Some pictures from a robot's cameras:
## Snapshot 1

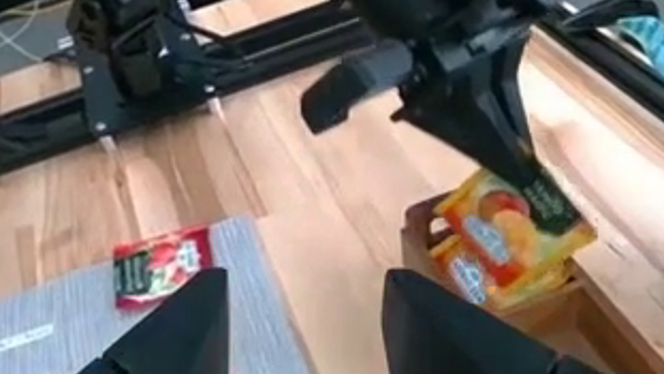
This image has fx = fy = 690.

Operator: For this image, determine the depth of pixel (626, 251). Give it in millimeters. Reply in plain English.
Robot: Along the camera's viewing axis, pixel (626, 251) is 477 mm out.
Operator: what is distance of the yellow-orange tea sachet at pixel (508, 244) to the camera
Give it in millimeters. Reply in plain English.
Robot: The distance from the camera to the yellow-orange tea sachet at pixel (508, 244) is 404 mm.
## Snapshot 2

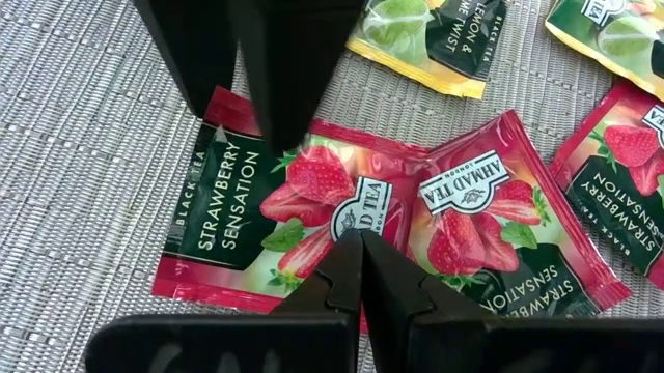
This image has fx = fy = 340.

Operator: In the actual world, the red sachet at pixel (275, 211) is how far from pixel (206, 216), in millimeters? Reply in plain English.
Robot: The 3D distance between the red sachet at pixel (275, 211) and pixel (206, 216) comes to 20 mm.
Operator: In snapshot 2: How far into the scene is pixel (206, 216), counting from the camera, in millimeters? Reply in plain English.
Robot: Pixel (206, 216) has a depth from the camera of 101 mm.
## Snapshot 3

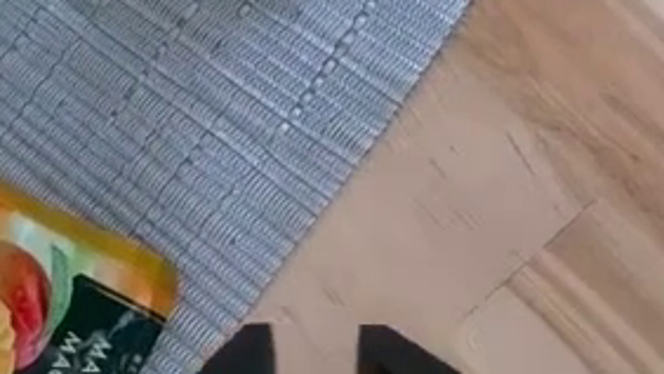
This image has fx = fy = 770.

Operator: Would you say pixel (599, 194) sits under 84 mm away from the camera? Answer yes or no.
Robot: no
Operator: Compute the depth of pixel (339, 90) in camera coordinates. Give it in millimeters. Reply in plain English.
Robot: The depth of pixel (339, 90) is 165 mm.
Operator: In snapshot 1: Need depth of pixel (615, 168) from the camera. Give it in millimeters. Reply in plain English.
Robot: The image puts pixel (615, 168) at a depth of 533 mm.
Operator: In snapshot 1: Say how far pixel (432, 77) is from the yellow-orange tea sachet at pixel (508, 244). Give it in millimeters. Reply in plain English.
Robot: Measured in 3D, the distance from pixel (432, 77) to the yellow-orange tea sachet at pixel (508, 244) is 111 mm.
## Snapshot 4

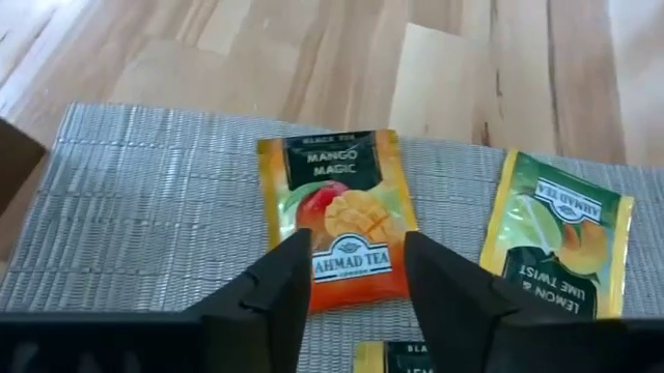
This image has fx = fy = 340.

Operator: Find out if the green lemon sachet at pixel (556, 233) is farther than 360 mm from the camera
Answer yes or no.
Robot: no
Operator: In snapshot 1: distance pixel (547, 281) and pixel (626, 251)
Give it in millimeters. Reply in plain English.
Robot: The distance of pixel (547, 281) from pixel (626, 251) is about 104 mm.
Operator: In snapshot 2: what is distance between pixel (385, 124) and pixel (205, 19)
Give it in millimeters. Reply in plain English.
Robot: The estimated distance from pixel (205, 19) to pixel (385, 124) is 65 mm.
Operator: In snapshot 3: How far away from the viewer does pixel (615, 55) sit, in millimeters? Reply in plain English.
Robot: The z-distance from the camera to pixel (615, 55) is 159 mm.
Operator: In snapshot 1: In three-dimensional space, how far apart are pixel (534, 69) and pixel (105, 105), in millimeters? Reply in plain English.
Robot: Pixel (534, 69) and pixel (105, 105) are 395 mm apart.
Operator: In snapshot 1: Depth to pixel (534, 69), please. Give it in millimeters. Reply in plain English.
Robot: The distance between the camera and pixel (534, 69) comes out to 635 mm.
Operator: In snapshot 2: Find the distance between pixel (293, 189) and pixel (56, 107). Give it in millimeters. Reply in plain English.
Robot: A string stretched from pixel (293, 189) to pixel (56, 107) would measure 77 mm.
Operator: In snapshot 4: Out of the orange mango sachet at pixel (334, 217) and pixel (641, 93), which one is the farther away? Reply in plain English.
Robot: Of the pair the orange mango sachet at pixel (334, 217) and pixel (641, 93), the one farther out is pixel (641, 93).
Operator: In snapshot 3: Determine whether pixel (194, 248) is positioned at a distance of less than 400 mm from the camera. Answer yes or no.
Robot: yes
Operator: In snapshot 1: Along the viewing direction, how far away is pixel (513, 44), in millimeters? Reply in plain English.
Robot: Pixel (513, 44) lies at roughly 375 mm from the camera.
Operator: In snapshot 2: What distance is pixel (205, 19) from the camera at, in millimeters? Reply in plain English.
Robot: Seen from the camera, pixel (205, 19) lies at a depth of 94 mm.
